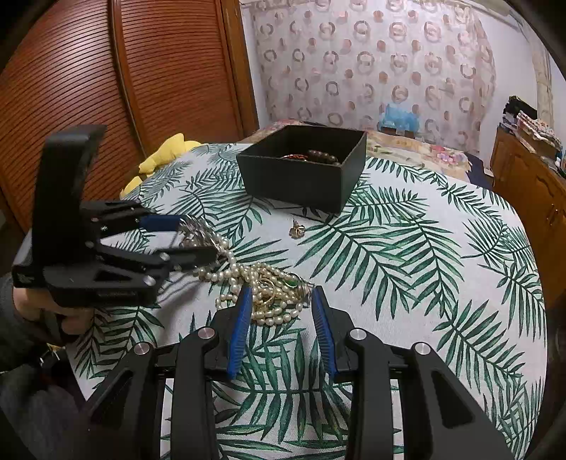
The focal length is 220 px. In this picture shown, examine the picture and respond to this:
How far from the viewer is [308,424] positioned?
0.095 m

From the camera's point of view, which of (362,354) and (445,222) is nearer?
(362,354)

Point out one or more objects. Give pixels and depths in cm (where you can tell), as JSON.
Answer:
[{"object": "louvred wooden door", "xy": [106, 70]}, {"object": "round table", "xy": [407, 255], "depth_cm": 17.5}]

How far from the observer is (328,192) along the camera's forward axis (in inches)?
8.39

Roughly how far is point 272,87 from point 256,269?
238.6cm

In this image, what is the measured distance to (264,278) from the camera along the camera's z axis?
0.173 m

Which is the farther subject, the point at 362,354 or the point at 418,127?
the point at 418,127

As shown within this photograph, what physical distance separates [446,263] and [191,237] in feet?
0.789

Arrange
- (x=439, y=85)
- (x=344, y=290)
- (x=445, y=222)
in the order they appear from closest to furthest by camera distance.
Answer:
(x=344, y=290)
(x=445, y=222)
(x=439, y=85)

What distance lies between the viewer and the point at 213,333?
0.076m

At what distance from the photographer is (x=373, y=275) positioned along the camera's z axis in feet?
0.548

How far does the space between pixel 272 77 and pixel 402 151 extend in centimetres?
164.9

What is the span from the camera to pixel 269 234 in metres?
0.220

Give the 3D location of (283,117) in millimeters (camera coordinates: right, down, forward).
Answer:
(15, -1322, 2126)

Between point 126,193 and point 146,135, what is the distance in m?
0.404

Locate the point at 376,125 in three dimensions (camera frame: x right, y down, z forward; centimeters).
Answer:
(89.3, -107.1, 172.4)

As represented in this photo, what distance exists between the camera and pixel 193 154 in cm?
45.6

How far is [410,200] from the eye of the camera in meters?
0.230
